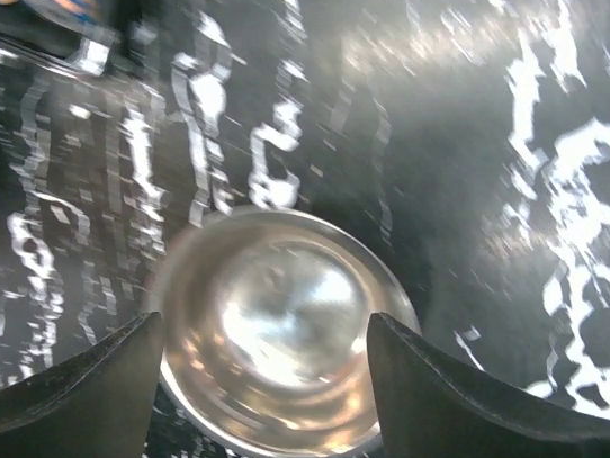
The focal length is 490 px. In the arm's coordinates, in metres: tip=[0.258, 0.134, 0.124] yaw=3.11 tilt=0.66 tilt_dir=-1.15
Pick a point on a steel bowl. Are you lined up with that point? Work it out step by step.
Steel bowl: pixel (281, 323)
Where the gripper would land if lowered straight down: (330, 248)
Offset right in the image ≈ -0.027 m
Offset up in the image ≈ -0.046 m
Image right, in the arm's axes = (cos(yaw), sin(yaw)) = (cos(3.11), sin(3.11)) = (-1.000, 0.032)
Image up, in the arm's axes = (-sin(yaw), cos(yaw)) = (-0.032, -1.000)
Move = offset right · image right + offset up · image up = -0.027 · (-1.000, 0.032) + (-0.046) · (-0.032, -1.000) = (0.028, 0.045) m
New position = tip + move = (0.258, 0.134) + (0.028, 0.045) = (0.286, 0.179) m
Distance to move = √(0.028² + 0.045²) = 0.053 m
Lined up (within 0.02 m)? 0.053 ≥ 0.02, so no
